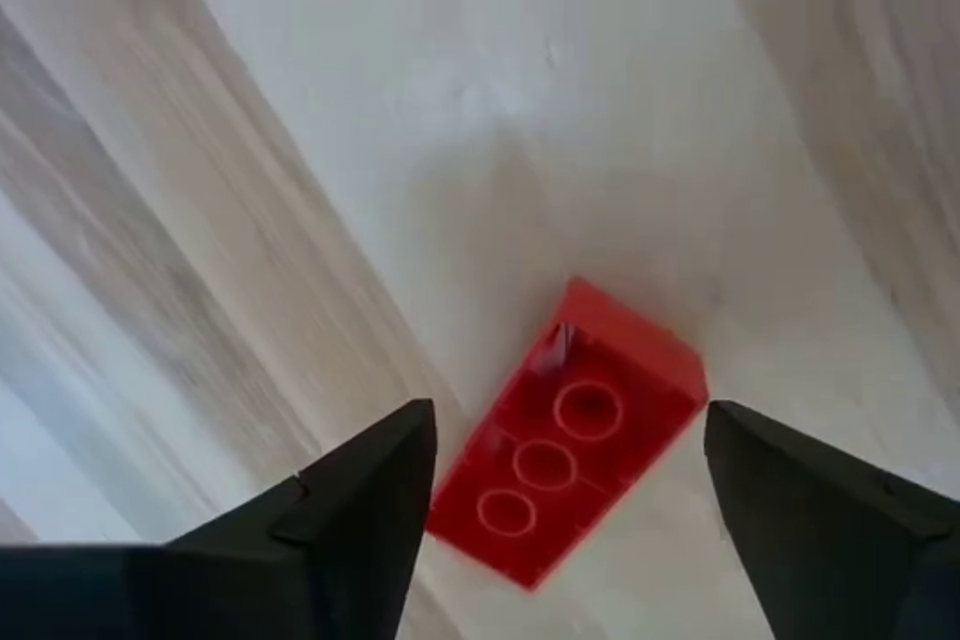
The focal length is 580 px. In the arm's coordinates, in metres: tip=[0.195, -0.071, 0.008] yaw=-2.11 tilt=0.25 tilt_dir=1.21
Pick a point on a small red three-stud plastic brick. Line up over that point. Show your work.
Small red three-stud plastic brick: pixel (566, 456)
Going straight down, the gripper lands at: (577, 426)
Error right in the image: about -0.001 m
Error up in the image: about -0.006 m
Image right, in the arm's axes = (cos(yaw), sin(yaw)) = (cos(-2.11), sin(-2.11)) = (-0.513, -0.858)
Image up, in the arm's axes = (-sin(yaw), cos(yaw)) = (0.858, -0.513)
Move = error right * image right + error up * image up = -0.001 * (-0.513, -0.858) + (-0.006) * (0.858, -0.513) = (-0.005, 0.004) m
New position = tip + move = (0.195, -0.071) + (-0.005, 0.004) = (0.190, -0.067) m
Length of the move = sqrt((-0.005)^2 + 0.004^2) = 0.006 m
Lined up before moving (within 0.02 m)? 0.006 < 0.02, so yes
